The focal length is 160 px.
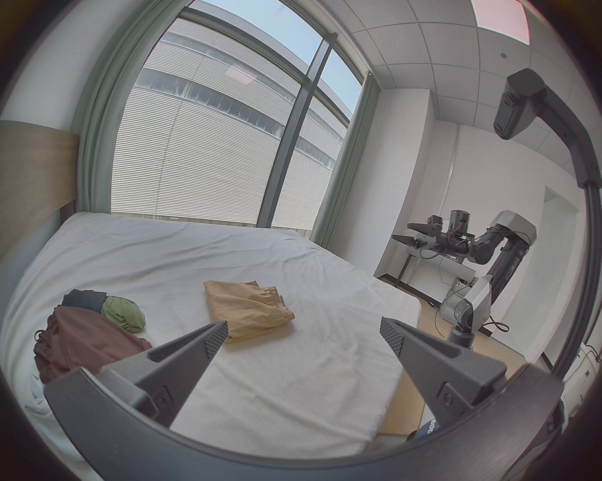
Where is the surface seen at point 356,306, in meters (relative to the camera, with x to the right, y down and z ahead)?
(0.261, 0.309, 0.719)

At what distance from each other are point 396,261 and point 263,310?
254.2 centimetres

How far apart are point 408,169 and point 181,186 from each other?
2446mm

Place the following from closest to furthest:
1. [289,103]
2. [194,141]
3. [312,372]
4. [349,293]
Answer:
[312,372] → [349,293] → [194,141] → [289,103]

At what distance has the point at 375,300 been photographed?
2.711 ft

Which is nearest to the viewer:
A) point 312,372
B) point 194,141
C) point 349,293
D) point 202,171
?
point 312,372

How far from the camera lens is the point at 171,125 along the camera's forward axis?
802 millimetres

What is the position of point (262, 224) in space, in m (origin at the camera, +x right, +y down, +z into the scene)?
(-0.403, -0.171, 1.657)

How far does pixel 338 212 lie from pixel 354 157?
0.809 m

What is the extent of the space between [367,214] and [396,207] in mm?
387

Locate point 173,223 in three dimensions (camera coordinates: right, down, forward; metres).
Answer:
(-0.876, -0.126, 0.934)

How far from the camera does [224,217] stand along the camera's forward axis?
4.605 feet

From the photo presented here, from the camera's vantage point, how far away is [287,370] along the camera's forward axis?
1.122 ft

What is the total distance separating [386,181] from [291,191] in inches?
49.49

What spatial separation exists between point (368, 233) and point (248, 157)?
1.695 metres

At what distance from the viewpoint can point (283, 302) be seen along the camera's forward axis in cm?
57.0

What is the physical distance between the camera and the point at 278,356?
378 millimetres

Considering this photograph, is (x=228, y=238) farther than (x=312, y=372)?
Yes

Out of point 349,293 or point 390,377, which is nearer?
point 390,377

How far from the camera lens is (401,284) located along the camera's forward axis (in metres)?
2.358

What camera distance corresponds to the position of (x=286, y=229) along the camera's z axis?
190.2 cm

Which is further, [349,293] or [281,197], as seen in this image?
[281,197]

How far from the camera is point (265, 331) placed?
431mm
